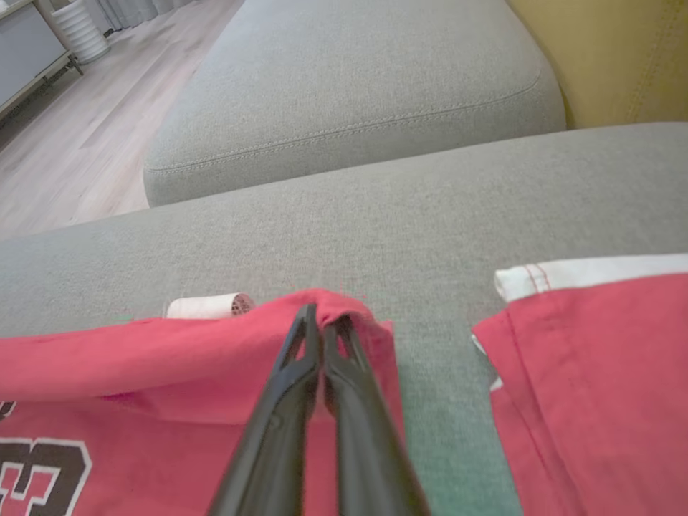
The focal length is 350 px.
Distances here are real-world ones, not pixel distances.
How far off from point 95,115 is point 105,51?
135.9cm

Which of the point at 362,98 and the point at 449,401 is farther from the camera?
the point at 362,98

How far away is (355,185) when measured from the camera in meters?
0.28

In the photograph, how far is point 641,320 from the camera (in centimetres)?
12.4

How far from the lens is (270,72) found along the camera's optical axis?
48.9 centimetres

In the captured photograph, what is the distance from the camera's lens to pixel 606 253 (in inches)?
7.41

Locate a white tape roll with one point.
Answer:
[206,306]

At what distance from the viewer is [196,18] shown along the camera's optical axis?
8.336ft

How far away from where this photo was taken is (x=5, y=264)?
318 mm

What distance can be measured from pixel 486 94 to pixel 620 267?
30.4 centimetres

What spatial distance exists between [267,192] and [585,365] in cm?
25.7

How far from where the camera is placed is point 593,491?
0.10 metres

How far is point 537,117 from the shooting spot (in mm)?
394

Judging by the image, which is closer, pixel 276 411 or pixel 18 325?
pixel 276 411

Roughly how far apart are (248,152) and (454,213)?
292 mm

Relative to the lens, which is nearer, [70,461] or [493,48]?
[70,461]

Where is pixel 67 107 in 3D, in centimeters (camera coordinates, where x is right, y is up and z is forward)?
(-161.4, 88.5, 198.0)

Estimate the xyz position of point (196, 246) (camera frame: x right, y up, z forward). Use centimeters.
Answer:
(-11.1, 0.9, 26.0)
